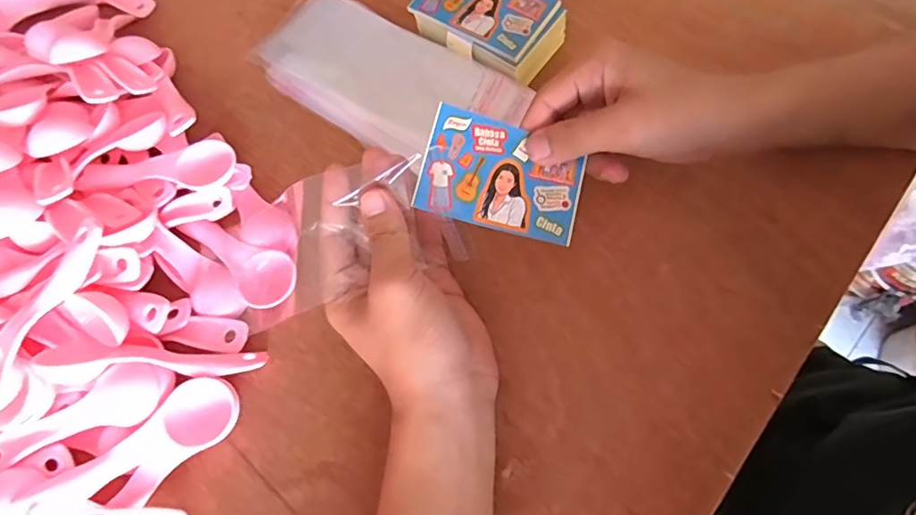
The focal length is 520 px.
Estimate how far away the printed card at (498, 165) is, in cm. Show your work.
Endpoints: (424, 152), (579, 199)
Physical size ≈ 9.1 cm
Size in pixels = sqrt((579 - 424)^2 + (199 - 152)^2) = 162 px
Distance from the camera = focal length * physical size / size in pixels = 520 * 9.1 / 162 = 29.2 cm
